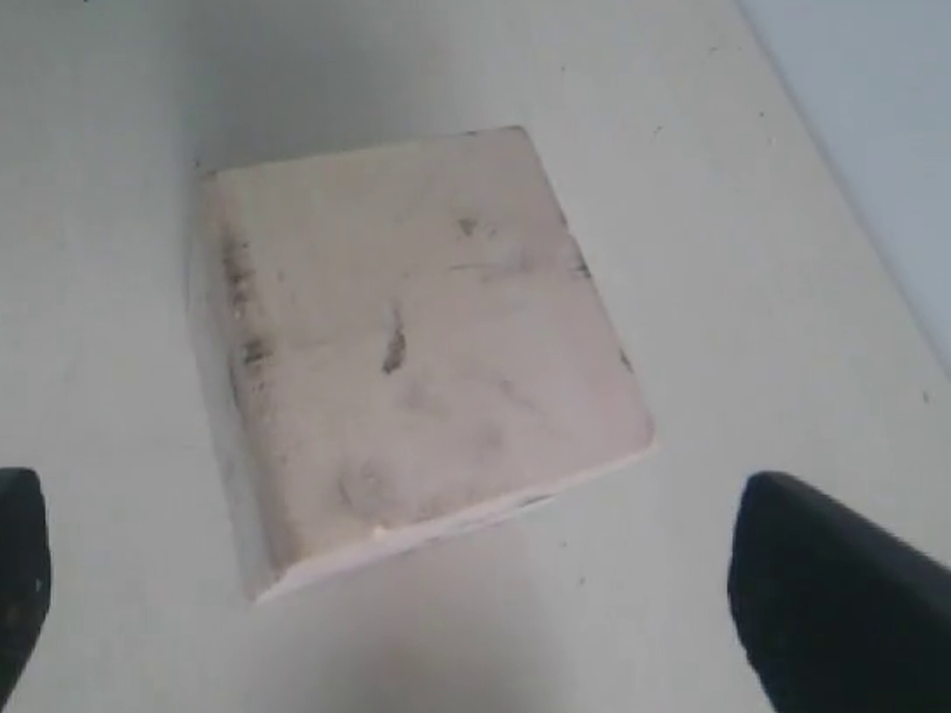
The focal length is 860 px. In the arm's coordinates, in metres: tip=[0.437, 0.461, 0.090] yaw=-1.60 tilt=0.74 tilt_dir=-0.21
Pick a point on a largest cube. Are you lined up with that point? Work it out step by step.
Largest cube: pixel (418, 343)
Spot straight below the gripper: (351, 541)
Gap right in the picture ≈ 0.012 m
Gap up in the picture ≈ 0.037 m
Picture right, in the arm's axes = (cos(yaw), sin(yaw)) = (cos(-1.60), sin(-1.60)) = (-0.029, -1.000)
Picture up, in the arm's axes = (-sin(yaw), cos(yaw)) = (1.000, -0.029)
Move = gap right × picture right + gap up × picture up = 0.012 × (-0.029, -1.000) + 0.037 × (1.000, -0.029) = (0.037, -0.013) m
Target = tip + move = (0.437, 0.461) + (0.037, -0.013) = (0.474, 0.448) m
Length of the move = √(0.037² + (-0.013)²) = 0.039 m
Lined up (within 0.02 m)? 0.039 ≥ 0.02, so no
